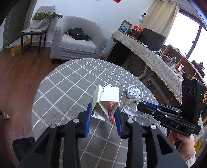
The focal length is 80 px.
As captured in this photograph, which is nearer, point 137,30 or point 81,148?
point 81,148

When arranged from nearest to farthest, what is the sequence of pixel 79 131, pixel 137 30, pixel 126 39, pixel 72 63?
1. pixel 79 131
2. pixel 72 63
3. pixel 126 39
4. pixel 137 30

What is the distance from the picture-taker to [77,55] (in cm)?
91.6

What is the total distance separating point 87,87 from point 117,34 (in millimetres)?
1546

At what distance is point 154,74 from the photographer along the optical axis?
99.5 centimetres

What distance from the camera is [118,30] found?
135.1 cm

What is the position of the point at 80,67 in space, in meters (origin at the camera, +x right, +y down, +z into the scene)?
(-0.075, -0.061, 0.253)

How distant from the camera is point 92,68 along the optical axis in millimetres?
281

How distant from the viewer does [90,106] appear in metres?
0.114

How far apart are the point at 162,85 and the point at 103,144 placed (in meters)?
1.128

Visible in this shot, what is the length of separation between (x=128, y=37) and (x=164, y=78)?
2.863 ft

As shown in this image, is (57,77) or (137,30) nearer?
(57,77)

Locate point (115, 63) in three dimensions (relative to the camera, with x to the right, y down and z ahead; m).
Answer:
(0.263, -0.488, 1.680)

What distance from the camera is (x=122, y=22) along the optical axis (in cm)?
121.1

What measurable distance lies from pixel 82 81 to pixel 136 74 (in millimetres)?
1444

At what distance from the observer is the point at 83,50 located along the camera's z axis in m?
0.890

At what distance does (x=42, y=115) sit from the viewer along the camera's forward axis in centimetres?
10.7
